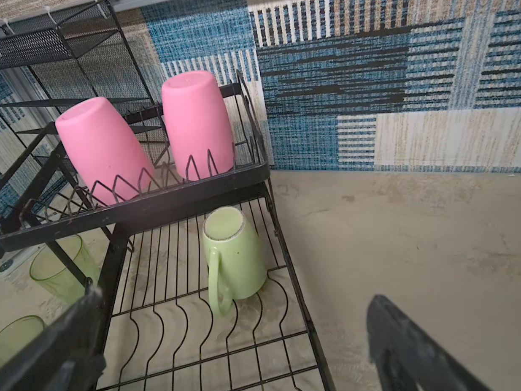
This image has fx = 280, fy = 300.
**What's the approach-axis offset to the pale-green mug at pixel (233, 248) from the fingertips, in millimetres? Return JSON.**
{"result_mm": 213}

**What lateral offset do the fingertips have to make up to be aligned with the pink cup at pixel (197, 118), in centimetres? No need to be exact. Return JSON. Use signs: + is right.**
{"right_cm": -4}

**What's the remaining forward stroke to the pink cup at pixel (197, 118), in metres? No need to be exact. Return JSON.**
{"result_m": 0.22}

